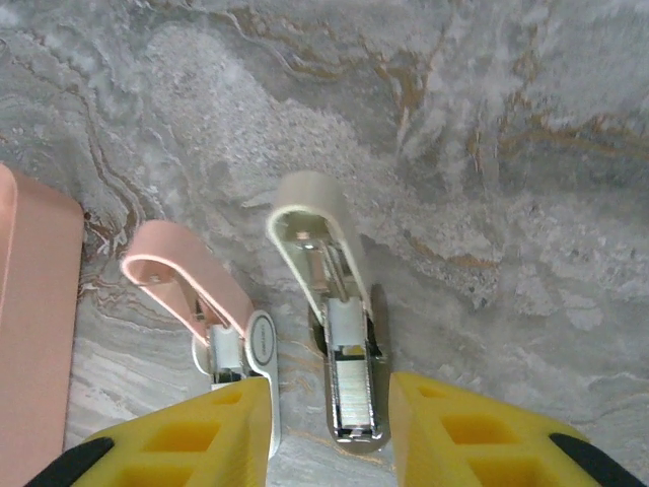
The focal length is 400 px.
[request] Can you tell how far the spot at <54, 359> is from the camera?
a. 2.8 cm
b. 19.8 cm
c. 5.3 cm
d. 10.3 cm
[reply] b
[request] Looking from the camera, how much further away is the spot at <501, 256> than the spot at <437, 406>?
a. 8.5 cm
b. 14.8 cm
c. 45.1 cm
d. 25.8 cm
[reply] a
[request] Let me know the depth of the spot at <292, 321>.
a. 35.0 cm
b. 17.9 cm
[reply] b
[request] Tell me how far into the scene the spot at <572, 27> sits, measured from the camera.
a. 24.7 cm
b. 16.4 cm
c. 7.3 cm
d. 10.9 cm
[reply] b
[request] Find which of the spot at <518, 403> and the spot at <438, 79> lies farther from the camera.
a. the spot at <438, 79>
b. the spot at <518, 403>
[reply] a
